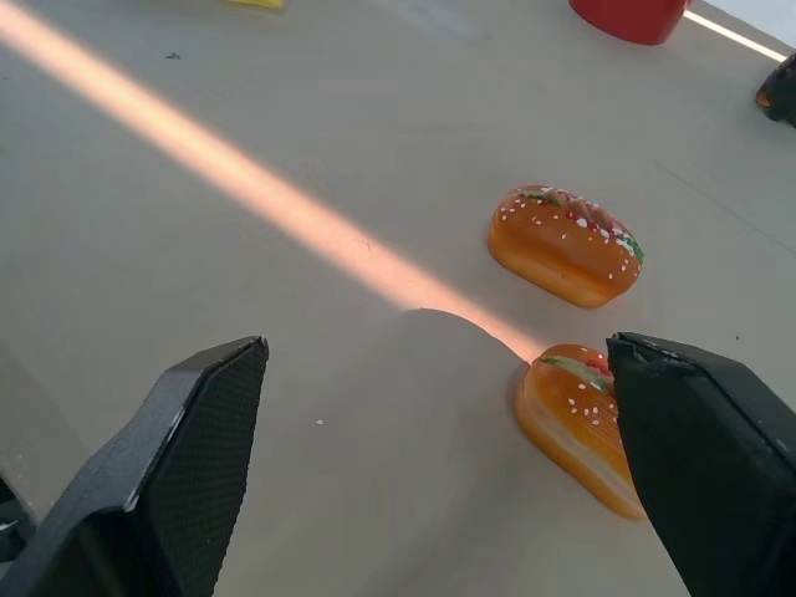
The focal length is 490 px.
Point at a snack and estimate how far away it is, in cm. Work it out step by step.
Position in the image: (551, 236)
Opposite edges: (497, 208), (635, 280)
Size in the image = sqrt((635 - 497)^2 + (280 - 208)^2) = 156 px
True size: about 7.6 cm
Depth = focal length * true size / size in the image = 490 * 7.6 / 156 = 23.9 cm
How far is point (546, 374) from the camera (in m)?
0.19
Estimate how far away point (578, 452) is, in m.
0.18
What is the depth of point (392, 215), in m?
0.26
